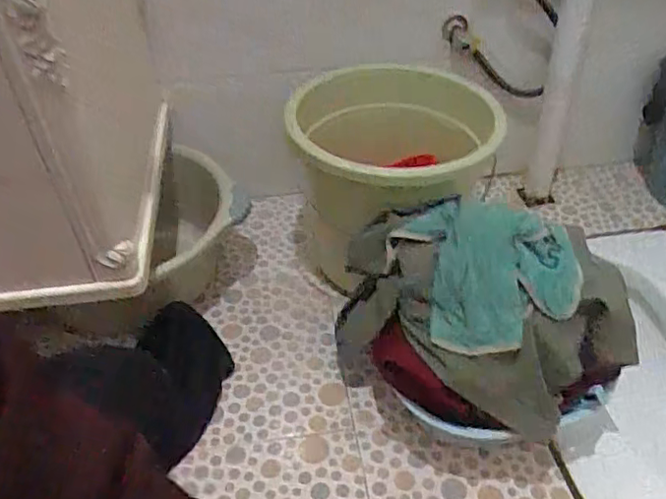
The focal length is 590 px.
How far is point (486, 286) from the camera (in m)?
0.65
